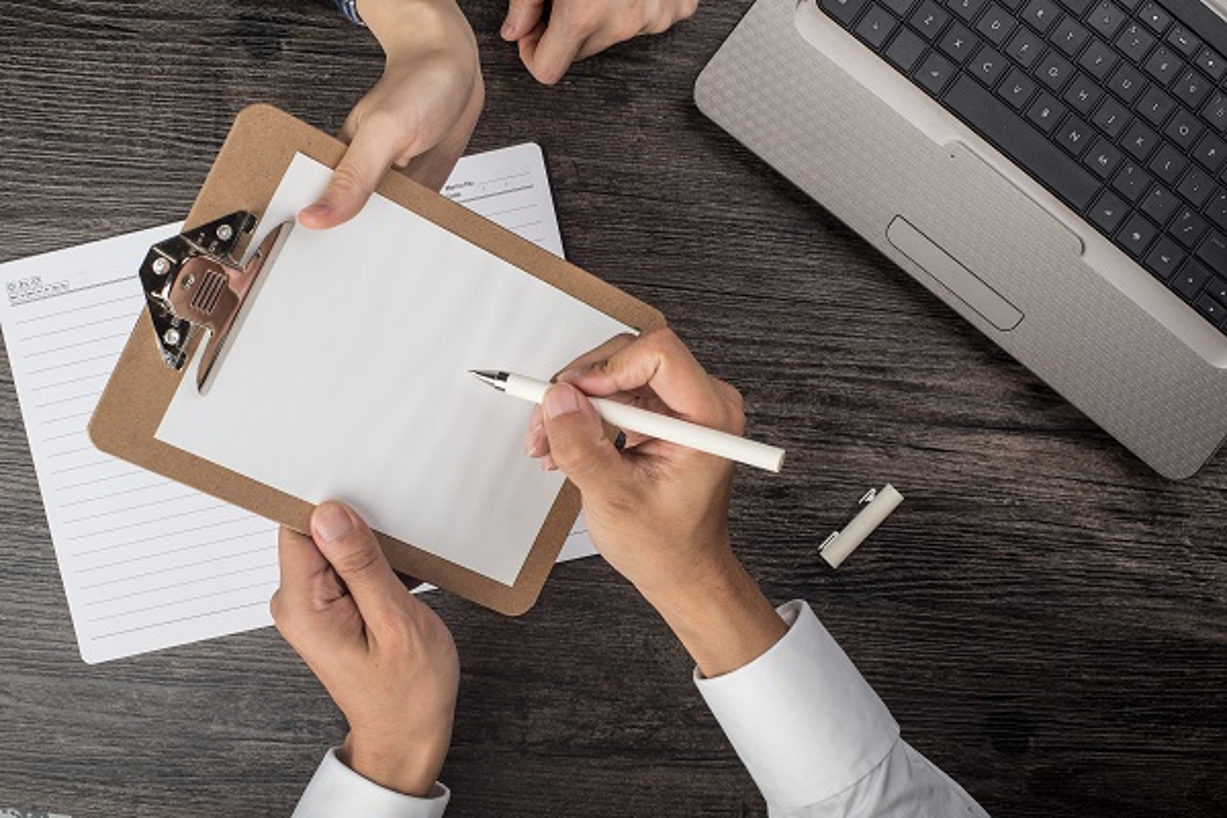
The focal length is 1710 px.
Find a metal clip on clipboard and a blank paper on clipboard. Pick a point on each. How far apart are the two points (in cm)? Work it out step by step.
Metal clip on clipboard: at (201, 287), depth: about 74.0 cm
Blank paper on clipboard: at (391, 381), depth: about 79.3 cm
Gap across the image: about 8.5 cm
Depth gap = 79.3 - 74.0 = 5.3 cm
Total distance = sqrt(gap across the image^2 + depth gap^2) = sqrt(8.5^2 + 5.3^2) = 10.0 cm
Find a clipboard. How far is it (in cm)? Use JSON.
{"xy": [160, 383], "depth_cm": 75.2}
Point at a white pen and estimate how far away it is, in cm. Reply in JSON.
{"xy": [649, 424], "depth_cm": 75.3}
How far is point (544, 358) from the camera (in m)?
0.81
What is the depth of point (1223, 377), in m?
0.88
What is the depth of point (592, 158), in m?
0.91
